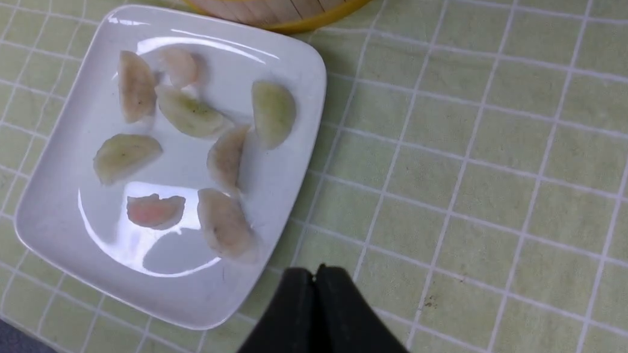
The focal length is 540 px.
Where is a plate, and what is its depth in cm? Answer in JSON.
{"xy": [115, 234], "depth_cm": 46.1}
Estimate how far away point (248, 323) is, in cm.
40.2
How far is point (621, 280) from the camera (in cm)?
33.1
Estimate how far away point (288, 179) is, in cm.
41.3
